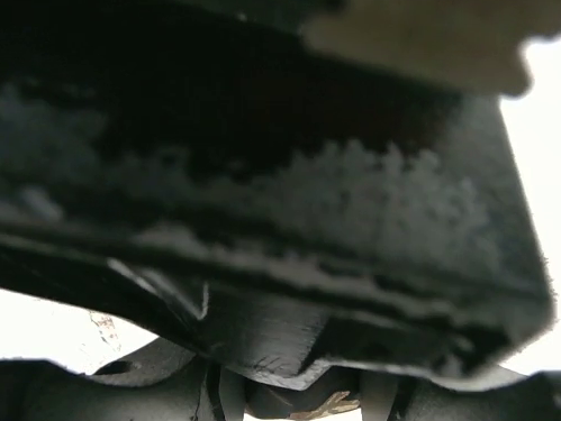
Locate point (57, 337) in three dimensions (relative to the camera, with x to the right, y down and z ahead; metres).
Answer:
(-0.091, 0.052, 0.183)

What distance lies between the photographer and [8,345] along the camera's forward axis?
186mm

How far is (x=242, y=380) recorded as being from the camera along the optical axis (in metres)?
0.112

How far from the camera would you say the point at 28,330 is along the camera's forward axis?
7.20 inches

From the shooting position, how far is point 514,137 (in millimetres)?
142

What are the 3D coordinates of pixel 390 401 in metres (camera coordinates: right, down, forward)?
(0.019, 0.033, 0.075)

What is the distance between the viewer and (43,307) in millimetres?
178

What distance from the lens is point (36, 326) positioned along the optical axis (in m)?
0.182

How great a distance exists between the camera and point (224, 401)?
0.088 metres

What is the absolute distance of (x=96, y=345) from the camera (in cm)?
18.4

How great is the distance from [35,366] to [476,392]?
0.039 m

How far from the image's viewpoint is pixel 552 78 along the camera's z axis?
13.4cm

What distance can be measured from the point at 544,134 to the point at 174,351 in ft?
0.435

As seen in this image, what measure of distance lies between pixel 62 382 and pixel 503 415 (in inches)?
1.57

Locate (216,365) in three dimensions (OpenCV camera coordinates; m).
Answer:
(-0.012, 0.029, 0.083)

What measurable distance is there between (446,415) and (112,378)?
0.037m
